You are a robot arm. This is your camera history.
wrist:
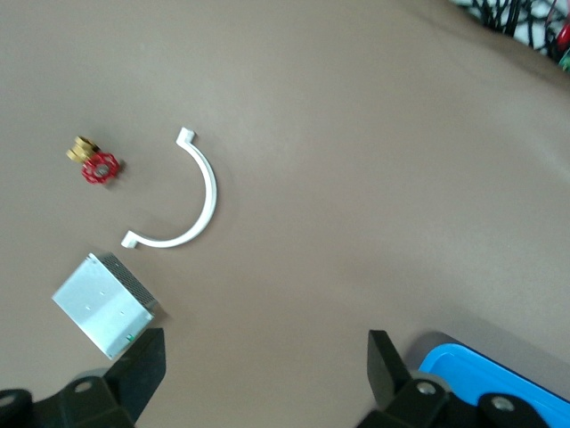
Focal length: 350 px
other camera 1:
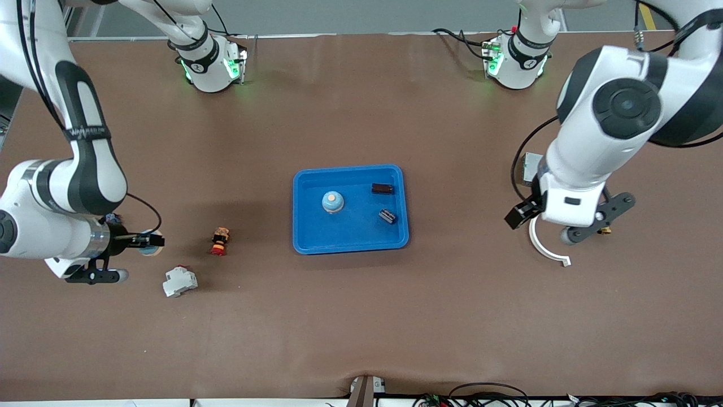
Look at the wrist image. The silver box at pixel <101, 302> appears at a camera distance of 50.4 centimetres.
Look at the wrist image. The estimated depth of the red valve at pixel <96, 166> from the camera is 48.9 centimetres.
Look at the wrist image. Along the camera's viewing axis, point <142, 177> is 52.5 centimetres out.
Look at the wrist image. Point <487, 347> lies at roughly 48.7 centimetres from the camera.
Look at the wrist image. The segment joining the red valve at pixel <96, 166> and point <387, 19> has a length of 45.9 centimetres.
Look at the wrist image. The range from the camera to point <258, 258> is 51.3 centimetres.
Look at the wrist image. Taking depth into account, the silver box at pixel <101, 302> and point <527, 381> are 60.0 centimetres apart.
